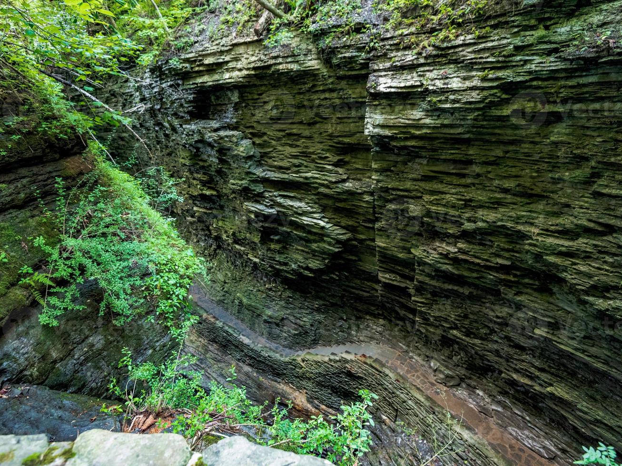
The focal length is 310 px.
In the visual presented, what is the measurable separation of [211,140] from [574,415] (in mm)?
8436

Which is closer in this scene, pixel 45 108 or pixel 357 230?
pixel 45 108

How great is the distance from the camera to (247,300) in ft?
29.1

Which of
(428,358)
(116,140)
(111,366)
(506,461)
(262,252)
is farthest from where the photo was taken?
(116,140)

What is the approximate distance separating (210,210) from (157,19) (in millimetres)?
5092

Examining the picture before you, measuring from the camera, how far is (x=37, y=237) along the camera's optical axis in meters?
3.87

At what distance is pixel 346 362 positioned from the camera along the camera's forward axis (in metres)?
7.14

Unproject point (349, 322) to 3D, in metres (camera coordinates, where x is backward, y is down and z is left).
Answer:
(-7.69, 2.20, -0.93)

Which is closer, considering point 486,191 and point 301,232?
point 486,191

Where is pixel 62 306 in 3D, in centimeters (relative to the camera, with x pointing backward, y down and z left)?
(-372, 89, 301)

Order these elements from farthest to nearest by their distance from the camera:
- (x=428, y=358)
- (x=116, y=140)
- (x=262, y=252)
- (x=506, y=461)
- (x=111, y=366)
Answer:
(x=116, y=140) → (x=262, y=252) → (x=428, y=358) → (x=506, y=461) → (x=111, y=366)

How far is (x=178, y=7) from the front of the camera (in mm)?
7764

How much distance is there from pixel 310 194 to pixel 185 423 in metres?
4.56

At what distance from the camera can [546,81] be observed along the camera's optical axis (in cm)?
365

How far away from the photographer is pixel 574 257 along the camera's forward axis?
13.4 ft

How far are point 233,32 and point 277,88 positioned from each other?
1634mm

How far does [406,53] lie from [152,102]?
738cm

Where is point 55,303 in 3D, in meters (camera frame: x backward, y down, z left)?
(-3.64, 0.84, 3.02)

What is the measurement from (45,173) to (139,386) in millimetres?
3195

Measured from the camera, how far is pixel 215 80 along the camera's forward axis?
22.1 ft

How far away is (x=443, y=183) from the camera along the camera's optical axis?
4.95 m

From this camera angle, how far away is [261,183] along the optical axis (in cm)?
726

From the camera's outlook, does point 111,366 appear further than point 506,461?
No
